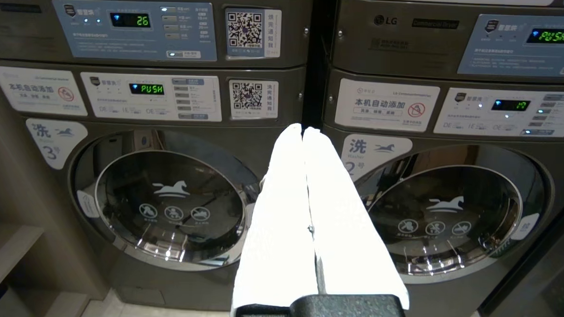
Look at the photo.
Input: Find the distance between the spot at (135, 141) and the camera. Reply in plain English.
Output: The camera sees the spot at (135, 141) at a depth of 72.9cm.
Input: Find the distance between the spot at (221, 234) and the camera. Reply in plain English.
Output: The camera sees the spot at (221, 234) at a depth of 94.5cm.
Input: Find the distance between the spot at (182, 275) and the camera. Reply in plain English.
Output: The camera sees the spot at (182, 275) at a depth of 106.4cm.
Input: Find the distance between the spot at (263, 111) and the camera. Reply in plain English.
Output: The camera sees the spot at (263, 111) at a depth of 67.5cm.
Input: Find the distance between the spot at (400, 159) and the camera. Reply in plain English.
Output: The camera sees the spot at (400, 159) at a depth of 72.9cm.
Input: Find the distance between the spot at (153, 281) and the camera. Reply in plain English.
Output: The camera sees the spot at (153, 281) at a depth of 110.9cm.
Input: How far from the camera would you say the spot at (112, 274) is? Reply in plain English.
Output: From where the picture was taken, the spot at (112, 274) is about 113.2cm away.
